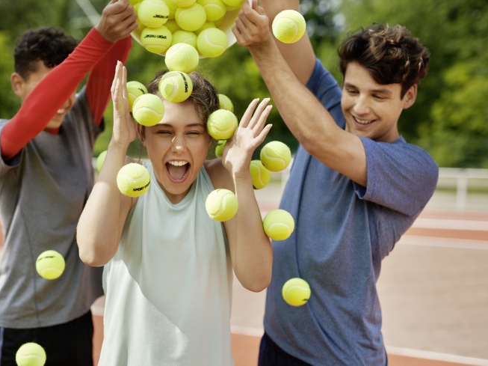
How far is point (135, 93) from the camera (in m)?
2.07
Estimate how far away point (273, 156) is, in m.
2.10
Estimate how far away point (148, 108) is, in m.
1.88
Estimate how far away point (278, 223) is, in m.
2.06
